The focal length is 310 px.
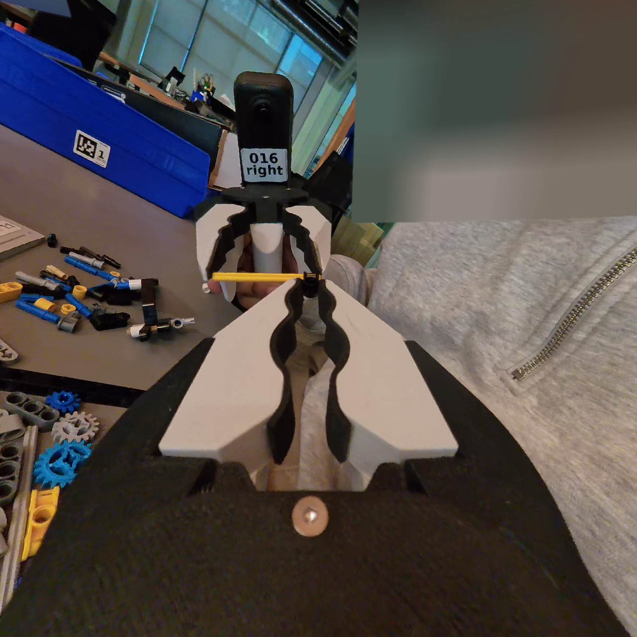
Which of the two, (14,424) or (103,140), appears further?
(103,140)

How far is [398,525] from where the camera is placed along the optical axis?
5.0cm

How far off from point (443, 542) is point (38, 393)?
0.188 metres

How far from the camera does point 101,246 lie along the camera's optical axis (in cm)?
28.4

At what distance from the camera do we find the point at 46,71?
13.65 inches

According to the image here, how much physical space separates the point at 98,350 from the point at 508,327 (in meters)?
0.264

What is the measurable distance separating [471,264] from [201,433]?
23.7 centimetres

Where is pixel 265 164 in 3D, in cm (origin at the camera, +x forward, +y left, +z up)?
(26.2, 4.6, 13.5)

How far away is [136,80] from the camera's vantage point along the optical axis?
1.358m

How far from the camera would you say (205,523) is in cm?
5.0

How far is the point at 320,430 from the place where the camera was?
218 millimetres

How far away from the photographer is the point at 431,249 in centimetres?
27.6

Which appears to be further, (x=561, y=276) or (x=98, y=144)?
(x=98, y=144)

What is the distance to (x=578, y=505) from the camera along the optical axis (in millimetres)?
130

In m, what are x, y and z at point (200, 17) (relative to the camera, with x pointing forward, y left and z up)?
(4.797, 1.922, 4.918)

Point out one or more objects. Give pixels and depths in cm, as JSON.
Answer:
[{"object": "desk", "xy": [69, 196], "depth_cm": 32.6}]

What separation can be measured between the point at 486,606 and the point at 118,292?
0.881ft

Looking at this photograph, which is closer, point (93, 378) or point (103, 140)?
point (93, 378)
